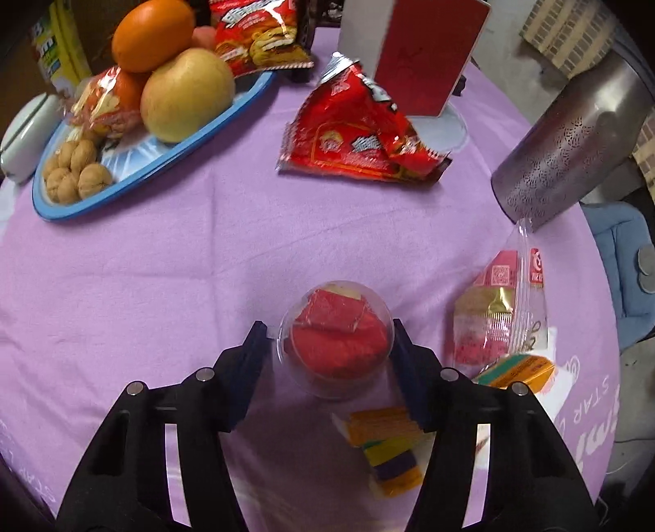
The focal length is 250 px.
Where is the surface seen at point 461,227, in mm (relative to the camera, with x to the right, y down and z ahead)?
(98, -25, 165)

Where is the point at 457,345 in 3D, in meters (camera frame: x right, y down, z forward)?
(0.068, 0.044, 0.115)

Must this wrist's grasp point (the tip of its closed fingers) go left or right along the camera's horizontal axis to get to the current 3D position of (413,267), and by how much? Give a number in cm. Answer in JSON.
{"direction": "right", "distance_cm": 5.2}

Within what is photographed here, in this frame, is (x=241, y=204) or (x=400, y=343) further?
(x=241, y=204)

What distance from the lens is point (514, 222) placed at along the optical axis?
0.574ft

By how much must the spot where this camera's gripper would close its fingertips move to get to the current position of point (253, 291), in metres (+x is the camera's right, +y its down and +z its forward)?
(-0.040, -0.019, 0.001)

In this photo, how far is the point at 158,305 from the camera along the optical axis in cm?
12.1

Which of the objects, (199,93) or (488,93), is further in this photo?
(488,93)

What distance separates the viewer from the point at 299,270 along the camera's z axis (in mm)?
139

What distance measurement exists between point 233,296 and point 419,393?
10.3 centimetres

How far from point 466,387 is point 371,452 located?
0.216 feet

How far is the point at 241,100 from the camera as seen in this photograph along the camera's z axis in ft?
0.52

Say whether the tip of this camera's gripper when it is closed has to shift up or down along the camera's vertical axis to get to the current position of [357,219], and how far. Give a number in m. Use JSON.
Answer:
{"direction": "up", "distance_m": 0.061}

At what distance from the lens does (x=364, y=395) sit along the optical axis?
4.64 inches

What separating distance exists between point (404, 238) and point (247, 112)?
0.550 ft

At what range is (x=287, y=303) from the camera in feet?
0.43

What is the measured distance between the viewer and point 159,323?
11.7 centimetres

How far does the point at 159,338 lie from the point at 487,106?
0.44 meters

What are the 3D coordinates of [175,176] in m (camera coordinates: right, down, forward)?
(-0.111, -0.063, 0.153)

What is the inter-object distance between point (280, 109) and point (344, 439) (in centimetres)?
24.5

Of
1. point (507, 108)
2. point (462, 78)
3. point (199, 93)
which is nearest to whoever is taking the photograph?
point (199, 93)

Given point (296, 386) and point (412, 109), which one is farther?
point (412, 109)

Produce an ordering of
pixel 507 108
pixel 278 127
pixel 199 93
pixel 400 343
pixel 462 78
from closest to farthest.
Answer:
pixel 400 343 → pixel 199 93 → pixel 278 127 → pixel 462 78 → pixel 507 108

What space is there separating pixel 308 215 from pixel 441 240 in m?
0.09

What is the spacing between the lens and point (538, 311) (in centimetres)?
9.0

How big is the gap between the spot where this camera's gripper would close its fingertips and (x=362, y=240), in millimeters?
56

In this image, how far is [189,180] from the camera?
15.3 cm
